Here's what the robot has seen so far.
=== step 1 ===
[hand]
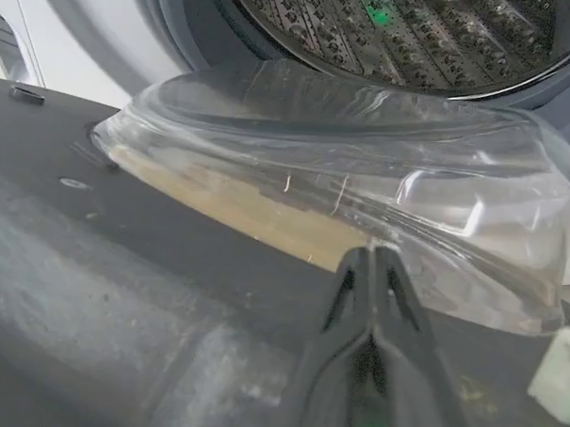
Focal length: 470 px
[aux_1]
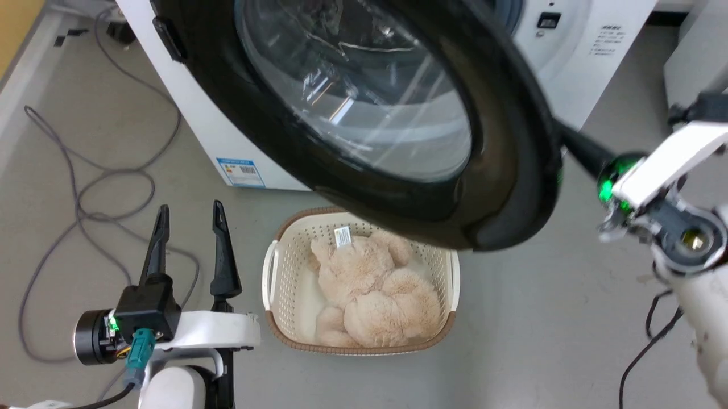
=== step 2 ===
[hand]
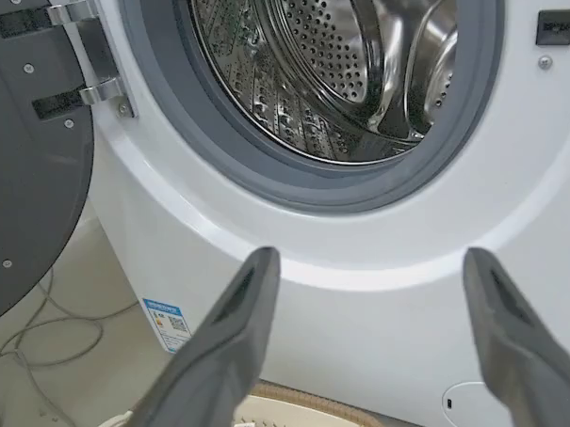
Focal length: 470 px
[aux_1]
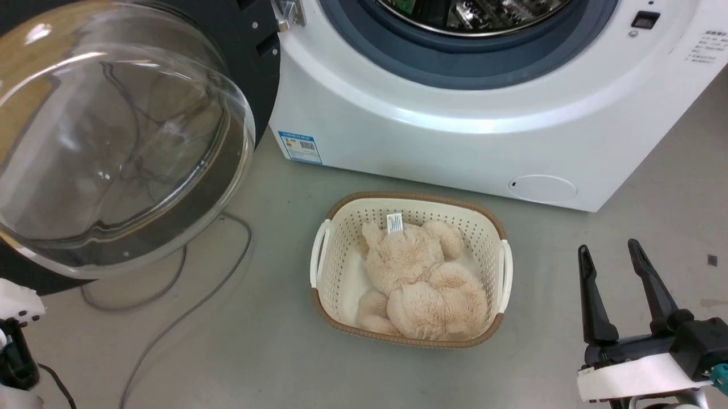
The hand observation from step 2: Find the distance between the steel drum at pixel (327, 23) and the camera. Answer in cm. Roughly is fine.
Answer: Measured from the camera, the steel drum at pixel (327, 23) is 74 centimeters away.
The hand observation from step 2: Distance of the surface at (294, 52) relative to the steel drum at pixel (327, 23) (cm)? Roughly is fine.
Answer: Measured point to point, the steel drum at pixel (327, 23) and the surface at (294, 52) are 7 centimeters apart.
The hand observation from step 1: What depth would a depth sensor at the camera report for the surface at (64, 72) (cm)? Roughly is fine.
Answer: Looking through the camera, the surface at (64, 72) is about 42 centimeters away.
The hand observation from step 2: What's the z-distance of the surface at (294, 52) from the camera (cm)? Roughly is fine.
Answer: From the lens, the surface at (294, 52) is about 78 centimeters away.
